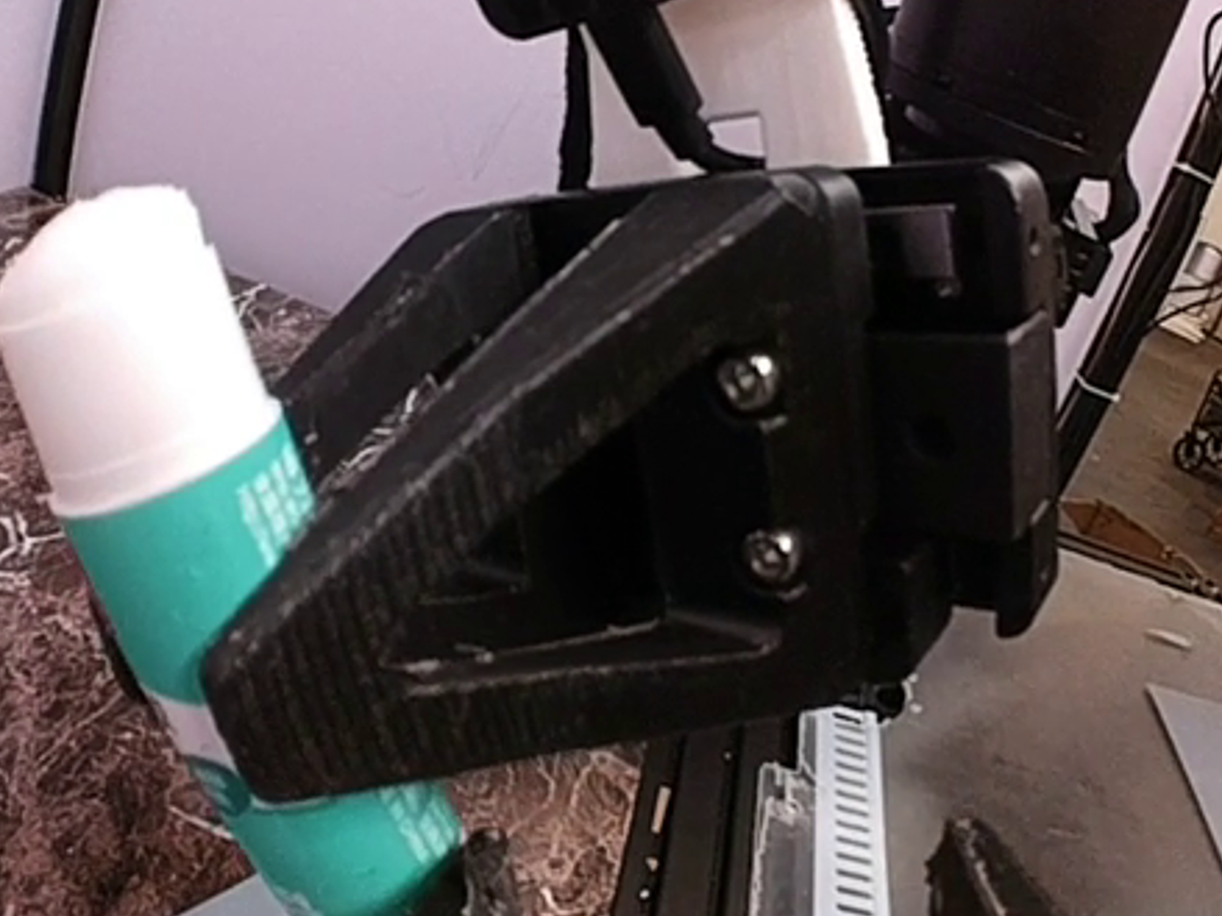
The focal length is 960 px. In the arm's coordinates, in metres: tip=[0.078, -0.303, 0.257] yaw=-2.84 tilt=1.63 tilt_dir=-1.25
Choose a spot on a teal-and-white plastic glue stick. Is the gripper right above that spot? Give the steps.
Teal-and-white plastic glue stick: at (182, 499)
Spot straight below the gripper: below the image
Offset right in the image ~ -0.058 m
Offset up in the image ~ -0.008 m (measured parallel to the ground, though from here the point appears above the landing spot)
Image right, in the arm's axes = (cos(yaw), sin(yaw)) = (cos(-2.84), sin(-2.84)) = (-0.955, -0.297)
Image up, in the arm's axes = (-sin(yaw), cos(yaw)) = (0.297, -0.955)
Move = offset right * image right + offset up * image up = -0.058 * (-0.955, -0.297) + (-0.008) * (0.297, -0.955) = (0.053, 0.025) m
Goal = tip + move = (0.078, -0.303) + (0.053, 0.025) = (0.131, -0.278) m
Length of the move = sqrt(0.053**2 + 0.025**2) = 0.059 m
Lined up (within 0.02 m)? 0.059 >= 0.02, so no
